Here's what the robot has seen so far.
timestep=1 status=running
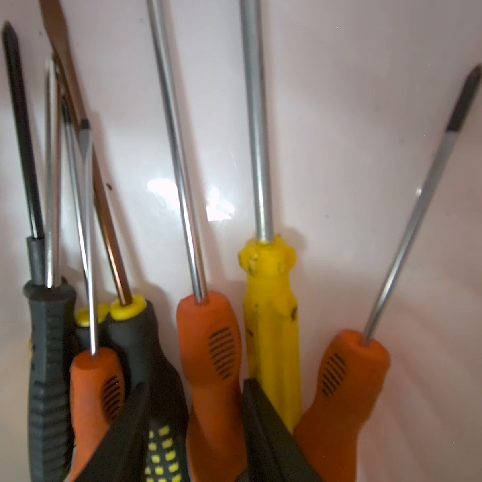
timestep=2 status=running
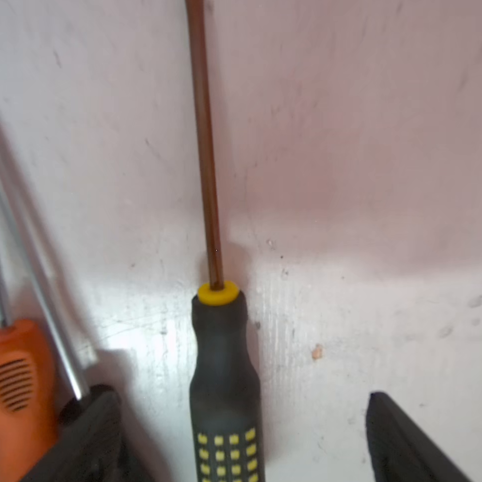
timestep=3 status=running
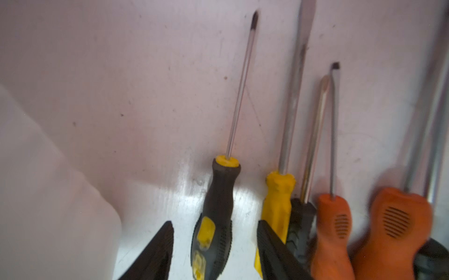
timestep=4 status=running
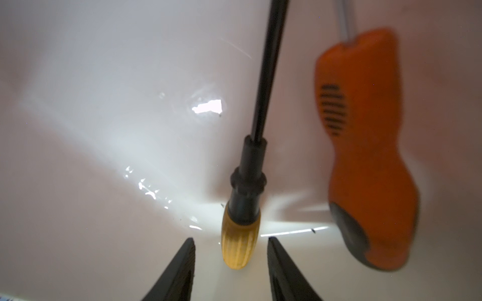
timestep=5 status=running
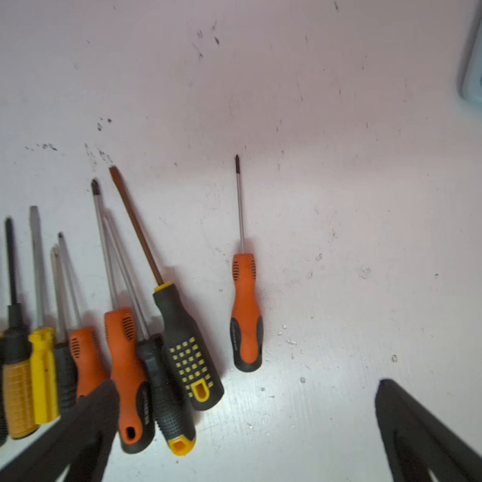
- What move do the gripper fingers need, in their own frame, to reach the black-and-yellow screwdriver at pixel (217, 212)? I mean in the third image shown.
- left 0.1 centimetres, up 1.2 centimetres, forward 0.1 centimetres
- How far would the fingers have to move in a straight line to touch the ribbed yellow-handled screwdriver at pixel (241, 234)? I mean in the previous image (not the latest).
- 0.7 centimetres
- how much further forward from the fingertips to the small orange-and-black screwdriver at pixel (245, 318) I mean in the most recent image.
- 9.2 centimetres
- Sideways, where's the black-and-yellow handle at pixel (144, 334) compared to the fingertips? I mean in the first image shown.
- left 2.2 centimetres
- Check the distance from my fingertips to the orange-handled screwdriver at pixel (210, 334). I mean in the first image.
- 2.1 centimetres
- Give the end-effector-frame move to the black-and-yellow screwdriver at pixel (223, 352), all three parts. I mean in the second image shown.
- left 1.0 centimetres, up 0.6 centimetres, forward 1.5 centimetres
